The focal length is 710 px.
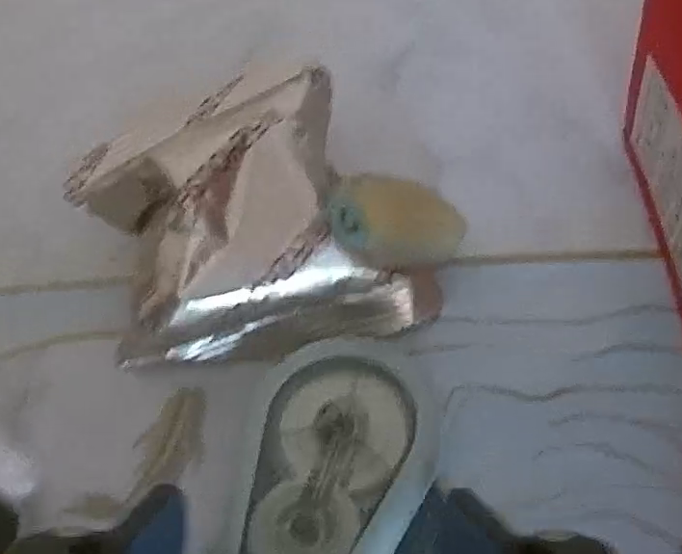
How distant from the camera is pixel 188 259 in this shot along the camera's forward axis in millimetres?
190

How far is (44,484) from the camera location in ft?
0.630

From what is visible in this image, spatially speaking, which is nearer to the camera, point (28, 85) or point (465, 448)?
point (465, 448)

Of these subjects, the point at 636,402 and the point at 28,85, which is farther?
the point at 28,85

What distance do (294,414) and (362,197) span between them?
60 millimetres

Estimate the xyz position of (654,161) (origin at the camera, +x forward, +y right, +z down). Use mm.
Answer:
(213, 100, -38)

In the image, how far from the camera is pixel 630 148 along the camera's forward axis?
0.234 metres

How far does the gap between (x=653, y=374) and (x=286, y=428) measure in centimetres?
11.2

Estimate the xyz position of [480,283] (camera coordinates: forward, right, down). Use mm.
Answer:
(217, 43, 2)

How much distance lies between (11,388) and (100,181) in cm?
7.3

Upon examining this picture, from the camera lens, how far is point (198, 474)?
19.0cm

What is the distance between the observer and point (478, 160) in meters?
0.247

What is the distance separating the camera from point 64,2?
0.350 metres

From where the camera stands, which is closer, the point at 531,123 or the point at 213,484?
the point at 213,484

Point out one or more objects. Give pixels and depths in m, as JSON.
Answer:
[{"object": "pale blue correction tape dispenser", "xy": [324, 497], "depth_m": 0.138}]

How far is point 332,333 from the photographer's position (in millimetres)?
198

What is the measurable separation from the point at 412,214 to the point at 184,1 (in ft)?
0.691

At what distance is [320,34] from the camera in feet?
0.982
